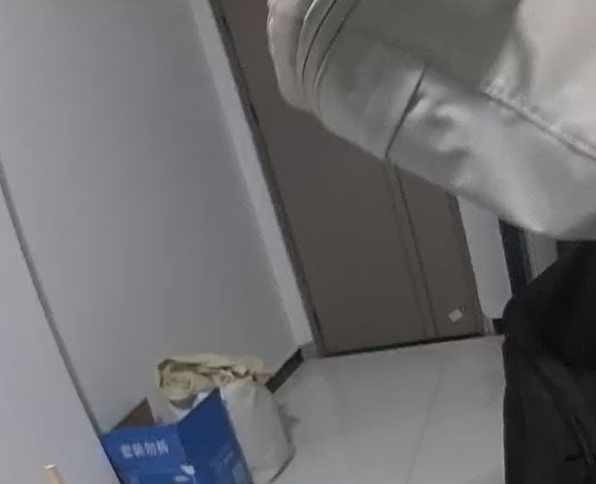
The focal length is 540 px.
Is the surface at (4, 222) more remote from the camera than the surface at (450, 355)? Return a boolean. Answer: False
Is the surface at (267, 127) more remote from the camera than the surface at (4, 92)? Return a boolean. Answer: True
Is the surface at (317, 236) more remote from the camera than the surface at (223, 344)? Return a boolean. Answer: True
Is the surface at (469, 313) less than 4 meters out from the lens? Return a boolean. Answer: True
